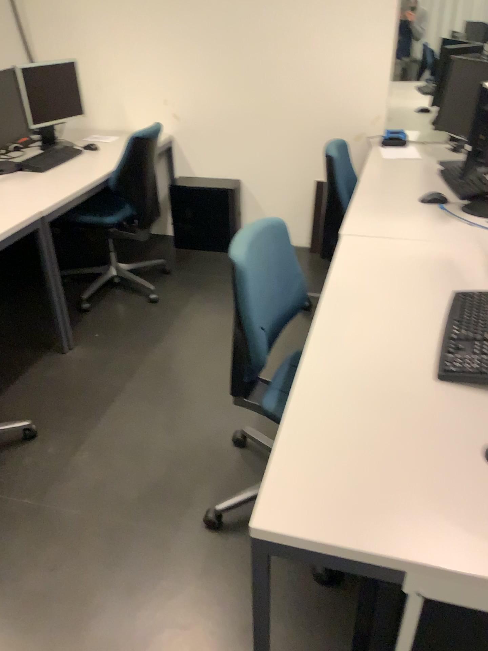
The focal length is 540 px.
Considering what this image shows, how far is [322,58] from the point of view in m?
3.27

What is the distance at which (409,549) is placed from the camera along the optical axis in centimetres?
86

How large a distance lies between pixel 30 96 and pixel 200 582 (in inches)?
111

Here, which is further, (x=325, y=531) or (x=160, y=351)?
(x=160, y=351)

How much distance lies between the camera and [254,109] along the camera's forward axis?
11.5 ft

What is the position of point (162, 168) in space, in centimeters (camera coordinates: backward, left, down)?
(-365, 54, -101)

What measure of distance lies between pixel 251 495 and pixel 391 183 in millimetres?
1770

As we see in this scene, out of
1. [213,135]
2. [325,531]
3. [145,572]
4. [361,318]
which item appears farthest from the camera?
[213,135]

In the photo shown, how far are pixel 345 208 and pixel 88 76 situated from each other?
2.23 metres

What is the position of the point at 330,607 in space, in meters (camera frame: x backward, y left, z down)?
(-1.55, -0.25, 0.83)

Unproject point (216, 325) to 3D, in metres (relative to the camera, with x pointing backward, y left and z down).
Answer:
(-2.99, 0.15, 0.04)

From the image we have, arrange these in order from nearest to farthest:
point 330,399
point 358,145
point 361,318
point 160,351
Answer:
point 330,399 → point 361,318 → point 160,351 → point 358,145

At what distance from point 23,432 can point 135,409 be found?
0.46 m

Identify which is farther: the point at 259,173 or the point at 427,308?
the point at 259,173

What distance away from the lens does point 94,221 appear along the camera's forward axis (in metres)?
2.97

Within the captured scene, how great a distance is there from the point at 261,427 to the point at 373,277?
780 mm

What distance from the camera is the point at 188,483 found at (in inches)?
78.1

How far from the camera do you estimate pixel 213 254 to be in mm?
3939

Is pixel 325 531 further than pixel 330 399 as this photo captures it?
No

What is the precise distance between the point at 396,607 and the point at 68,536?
1167 mm

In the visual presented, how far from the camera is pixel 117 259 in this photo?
12.5ft

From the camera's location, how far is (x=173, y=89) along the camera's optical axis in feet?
11.8

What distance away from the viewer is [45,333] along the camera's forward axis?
291 centimetres
